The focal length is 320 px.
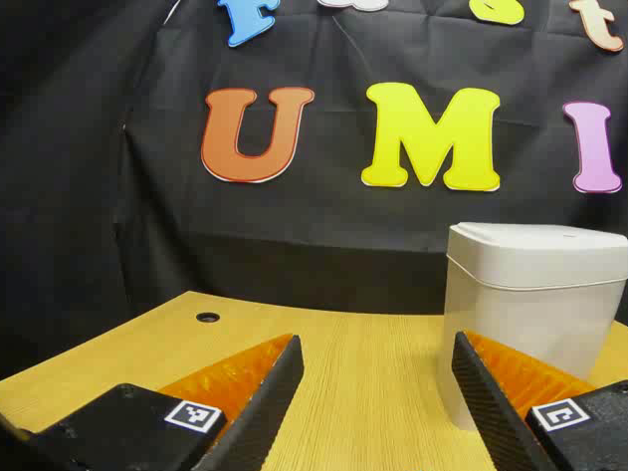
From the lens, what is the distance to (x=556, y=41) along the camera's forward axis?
535mm

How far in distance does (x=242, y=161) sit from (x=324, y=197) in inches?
9.53

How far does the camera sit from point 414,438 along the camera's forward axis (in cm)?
30.0

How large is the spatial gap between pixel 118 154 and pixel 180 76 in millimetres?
308

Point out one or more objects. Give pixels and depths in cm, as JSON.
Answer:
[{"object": "wooden table", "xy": [348, 398], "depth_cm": 39.8}, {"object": "white desktop bin", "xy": [537, 299], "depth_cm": 22.5}]

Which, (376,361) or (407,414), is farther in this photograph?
(376,361)

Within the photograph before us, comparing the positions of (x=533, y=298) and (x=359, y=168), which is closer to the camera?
(x=533, y=298)

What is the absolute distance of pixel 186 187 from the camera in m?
0.806

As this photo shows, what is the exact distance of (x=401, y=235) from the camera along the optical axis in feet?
2.356

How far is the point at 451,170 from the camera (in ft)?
2.283

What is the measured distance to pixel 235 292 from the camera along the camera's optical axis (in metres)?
0.814

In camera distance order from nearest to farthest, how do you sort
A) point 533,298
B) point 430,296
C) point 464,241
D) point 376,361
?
point 533,298 → point 464,241 → point 376,361 → point 430,296

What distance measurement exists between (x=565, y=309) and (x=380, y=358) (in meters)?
0.352

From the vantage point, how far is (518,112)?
64.2cm

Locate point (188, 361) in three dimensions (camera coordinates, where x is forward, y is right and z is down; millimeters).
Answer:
(468, -220, 239)

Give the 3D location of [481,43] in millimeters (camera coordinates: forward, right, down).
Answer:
(646, 441, -614)

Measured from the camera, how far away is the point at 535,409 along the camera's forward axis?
6.4 cm

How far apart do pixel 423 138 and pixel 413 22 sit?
1.383 ft
